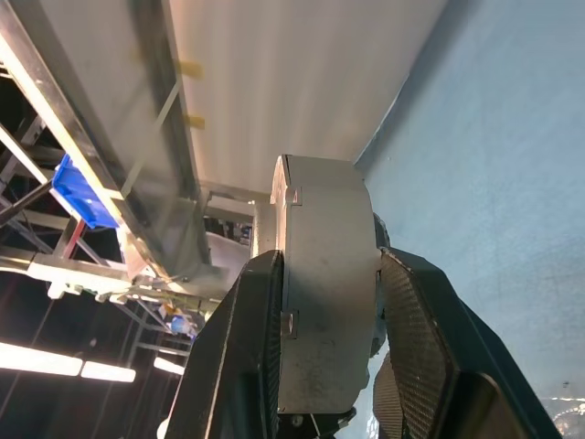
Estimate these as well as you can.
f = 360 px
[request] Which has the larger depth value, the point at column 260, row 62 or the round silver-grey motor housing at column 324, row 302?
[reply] The point at column 260, row 62.
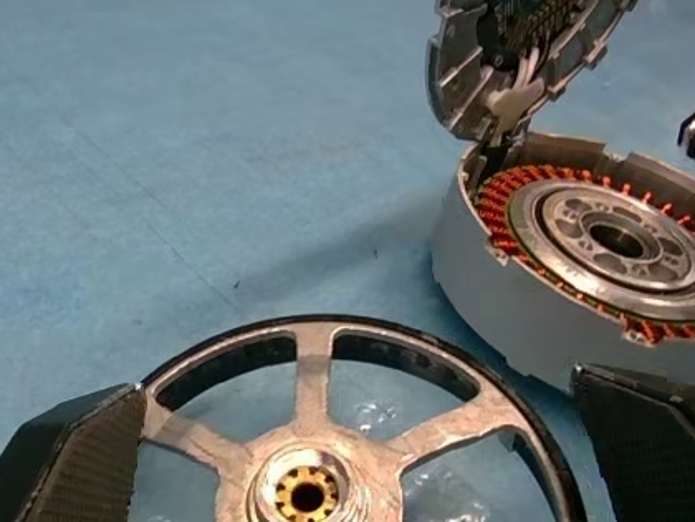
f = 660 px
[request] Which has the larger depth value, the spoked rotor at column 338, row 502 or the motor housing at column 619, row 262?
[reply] The motor housing.
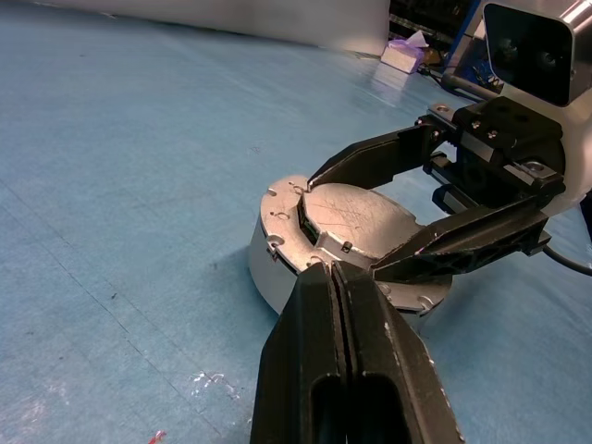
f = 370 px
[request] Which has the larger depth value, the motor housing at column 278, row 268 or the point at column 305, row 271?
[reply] The motor housing at column 278, row 268.
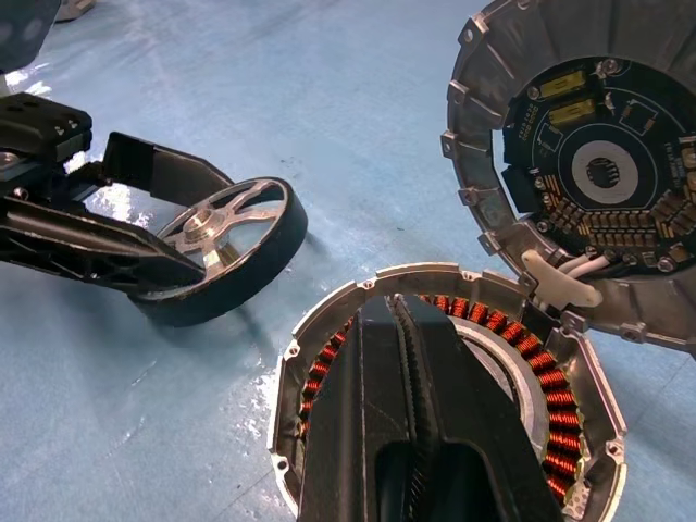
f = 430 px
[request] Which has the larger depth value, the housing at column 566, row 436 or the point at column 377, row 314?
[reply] The housing at column 566, row 436.
